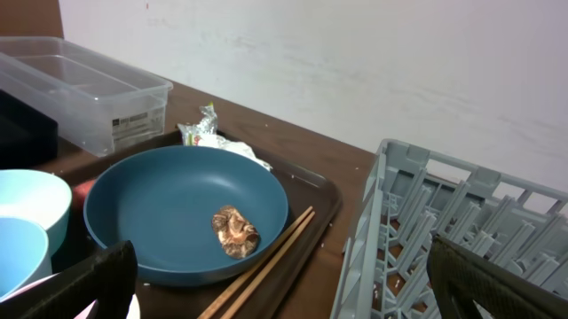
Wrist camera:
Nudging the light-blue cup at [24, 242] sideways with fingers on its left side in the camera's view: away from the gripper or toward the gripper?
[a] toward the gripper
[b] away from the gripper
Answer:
[a] toward the gripper
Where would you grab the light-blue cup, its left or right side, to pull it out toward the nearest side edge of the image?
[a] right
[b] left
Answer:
[b] left
